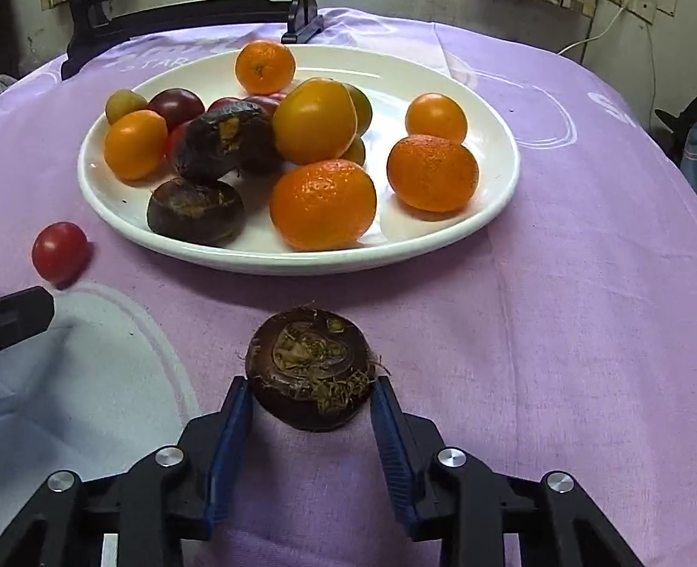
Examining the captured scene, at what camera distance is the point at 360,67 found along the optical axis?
0.888 feet

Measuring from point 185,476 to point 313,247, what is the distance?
0.097 meters

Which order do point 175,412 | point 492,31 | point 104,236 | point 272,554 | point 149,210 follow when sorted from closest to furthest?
point 272,554 → point 175,412 → point 149,210 → point 104,236 → point 492,31

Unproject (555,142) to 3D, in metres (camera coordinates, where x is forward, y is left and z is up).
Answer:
(0.251, -0.167, 0.111)

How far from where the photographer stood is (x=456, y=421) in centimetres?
12.3

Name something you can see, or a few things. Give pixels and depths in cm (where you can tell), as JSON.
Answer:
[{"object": "white plate", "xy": [492, 188]}, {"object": "red cherry tomato", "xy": [60, 251], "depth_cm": 13.4}, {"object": "dark brown water chestnut", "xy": [313, 367]}]

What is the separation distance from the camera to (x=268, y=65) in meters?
0.233

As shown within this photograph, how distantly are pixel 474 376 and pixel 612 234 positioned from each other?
5.70 inches

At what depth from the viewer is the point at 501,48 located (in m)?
0.398

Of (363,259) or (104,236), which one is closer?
(363,259)

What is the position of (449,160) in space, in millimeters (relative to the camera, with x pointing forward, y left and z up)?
(157, -46, 54)

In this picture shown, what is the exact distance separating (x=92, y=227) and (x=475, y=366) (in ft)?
0.660

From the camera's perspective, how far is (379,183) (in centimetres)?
19.5

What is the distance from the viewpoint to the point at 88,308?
5.44 inches

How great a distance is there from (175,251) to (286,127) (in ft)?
0.231

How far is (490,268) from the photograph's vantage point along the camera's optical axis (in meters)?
0.170

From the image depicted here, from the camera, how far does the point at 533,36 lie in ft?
2.572

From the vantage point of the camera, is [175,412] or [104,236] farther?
[104,236]
